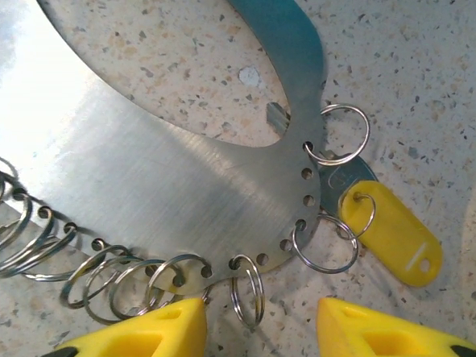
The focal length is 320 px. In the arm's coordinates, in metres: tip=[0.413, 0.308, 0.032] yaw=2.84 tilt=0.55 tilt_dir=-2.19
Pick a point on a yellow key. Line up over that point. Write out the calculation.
Yellow key: at (392, 234)
Where the gripper would land: (250, 297)
Offset right in the picture: about 0.054 m
Offset up in the picture: about 0.021 m
Picture right, in the arm's axes = (cos(yaw), sin(yaw)) = (cos(2.84), sin(2.84)) = (-0.955, 0.297)
Picture up, in the arm's axes = (-sin(yaw), cos(yaw)) = (-0.297, -0.955)
Move = offset right * picture right + offset up * picture up = 0.054 * (-0.955, 0.297) + 0.021 * (-0.297, -0.955) = (-0.058, -0.004) m
Goal = tip + move = (0.413, 0.308) + (-0.058, -0.004) = (0.355, 0.304) m
Distance to move = sqrt((-0.058)^2 + (-0.004)^2) = 0.058 m
Lined up before moving (within 0.02 m)? 0.058 >= 0.02, so no
